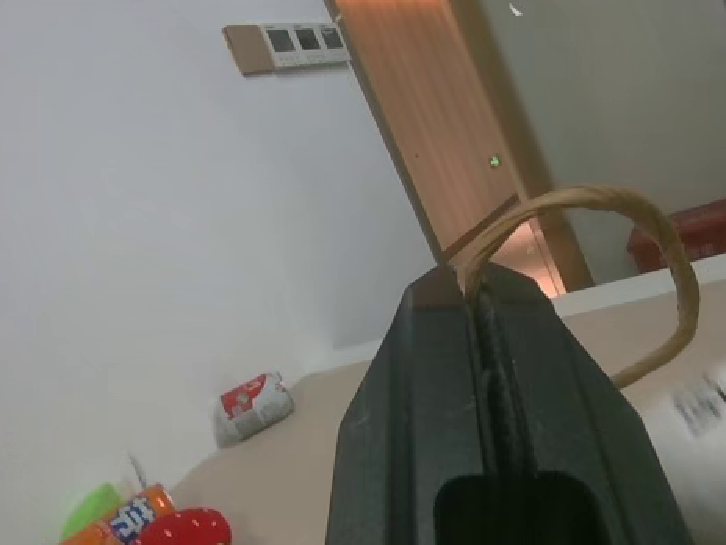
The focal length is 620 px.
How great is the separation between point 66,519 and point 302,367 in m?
0.397

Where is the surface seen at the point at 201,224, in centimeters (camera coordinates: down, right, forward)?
(-7.0, -23.3, 90.9)

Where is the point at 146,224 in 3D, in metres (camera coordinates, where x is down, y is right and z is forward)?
(-0.065, -0.291, 0.849)

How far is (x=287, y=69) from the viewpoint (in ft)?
3.783

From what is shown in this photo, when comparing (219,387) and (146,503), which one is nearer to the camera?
(146,503)

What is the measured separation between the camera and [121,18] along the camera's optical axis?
892 mm

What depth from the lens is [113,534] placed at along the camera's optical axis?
0.602 m

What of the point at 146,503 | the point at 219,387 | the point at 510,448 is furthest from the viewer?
the point at 219,387

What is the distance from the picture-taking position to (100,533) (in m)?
0.604

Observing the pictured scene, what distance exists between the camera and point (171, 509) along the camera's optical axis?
2.046 ft

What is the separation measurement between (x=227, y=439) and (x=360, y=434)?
810mm

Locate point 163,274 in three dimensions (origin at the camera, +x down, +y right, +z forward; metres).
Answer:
(0.002, -0.267, 0.849)

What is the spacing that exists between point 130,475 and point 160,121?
1.585 feet

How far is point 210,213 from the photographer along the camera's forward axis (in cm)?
92.5

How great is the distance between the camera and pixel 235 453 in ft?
2.637

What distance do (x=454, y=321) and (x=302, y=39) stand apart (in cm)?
123.3

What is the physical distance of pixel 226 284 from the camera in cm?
91.6

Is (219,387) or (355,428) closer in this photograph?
(355,428)

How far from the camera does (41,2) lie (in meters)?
0.828

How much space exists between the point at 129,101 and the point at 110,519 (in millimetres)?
550

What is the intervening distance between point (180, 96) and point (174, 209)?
0.183 meters

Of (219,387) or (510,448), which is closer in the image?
(510,448)

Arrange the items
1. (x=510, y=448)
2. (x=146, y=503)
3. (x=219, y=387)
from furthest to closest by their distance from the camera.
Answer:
(x=219, y=387)
(x=146, y=503)
(x=510, y=448)
